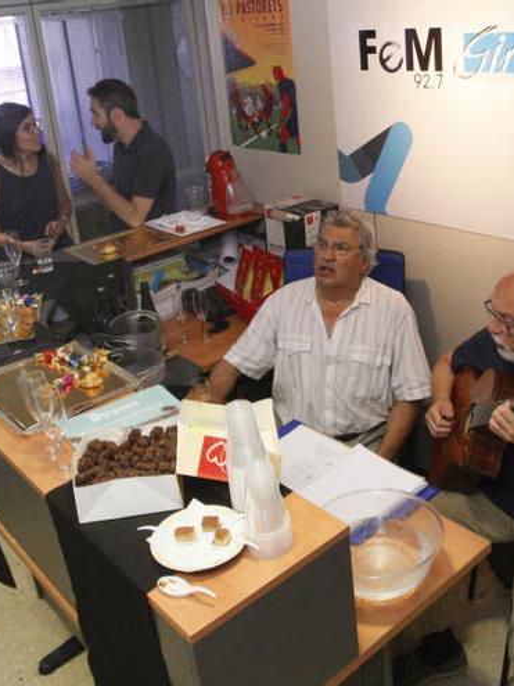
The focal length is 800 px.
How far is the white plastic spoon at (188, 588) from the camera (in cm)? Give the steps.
Edge pixels: (156, 587), (215, 593)
Physical span across the view ≈ 10.6 cm
Span in pixels = sqrt((215 - 156)^2 + (593 - 587)^2) = 59 px
Depth = focal length * physical span / span in pixels = 800 * 10.6 / 59 = 143.7 cm
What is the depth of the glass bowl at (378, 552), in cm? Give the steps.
Edge pixels: (326, 510), (435, 510)
Physical span across the view ≈ 26.8 cm
Span in pixels = 435 - 326 = 109 px
Depth = focal length * physical span / span in pixels = 800 * 26.8 / 109 = 196.7 cm
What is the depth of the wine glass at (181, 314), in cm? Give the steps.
Edge pixels: (177, 284), (182, 345)
Physical span across the view ≈ 28.7 cm
Span in pixels = sqrt((182 - 177)^2 + (345 - 284)^2) = 61 px
Depth = focal length * physical span / span in pixels = 800 * 28.7 / 61 = 376.4 cm
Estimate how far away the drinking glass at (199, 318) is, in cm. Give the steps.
Edge pixels: (197, 289), (202, 342)
Physical span across the view ≈ 23.3 cm
Span in pixels = sqrt((202 - 197)^2 + (342 - 289)^2) = 53 px
Depth = focal length * physical span / span in pixels = 800 * 23.3 / 53 = 351.7 cm
